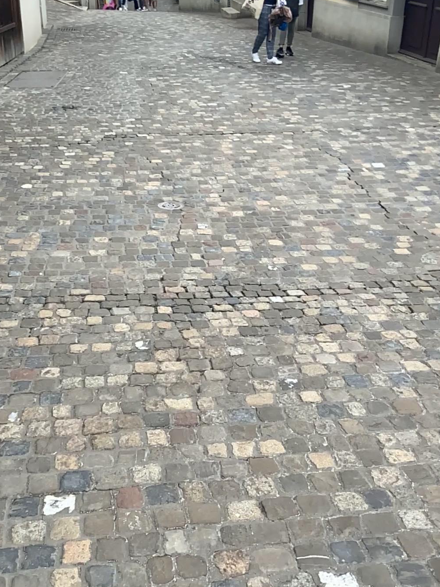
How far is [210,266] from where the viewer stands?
12.9ft

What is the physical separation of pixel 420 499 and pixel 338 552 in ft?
1.22

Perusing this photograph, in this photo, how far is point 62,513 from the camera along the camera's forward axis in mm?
2073

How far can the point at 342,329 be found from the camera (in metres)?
3.28

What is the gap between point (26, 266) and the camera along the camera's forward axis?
3.85 meters

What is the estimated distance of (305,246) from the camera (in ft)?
14.0

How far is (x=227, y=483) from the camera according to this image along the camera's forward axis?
2.23 metres

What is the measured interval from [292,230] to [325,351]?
5.17 ft

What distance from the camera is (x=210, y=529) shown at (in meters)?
2.03

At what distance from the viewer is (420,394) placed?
2.77 m

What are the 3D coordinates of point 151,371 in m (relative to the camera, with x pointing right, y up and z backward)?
(-0.28, -0.32, -2.87)

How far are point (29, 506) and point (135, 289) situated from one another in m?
1.67

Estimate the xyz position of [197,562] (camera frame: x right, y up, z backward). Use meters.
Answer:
(-0.06, -0.74, -1.92)

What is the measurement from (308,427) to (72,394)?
0.91m

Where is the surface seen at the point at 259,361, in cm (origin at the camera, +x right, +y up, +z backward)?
(17, -29, -297)

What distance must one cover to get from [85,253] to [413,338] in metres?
1.92

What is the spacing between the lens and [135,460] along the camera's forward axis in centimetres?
233
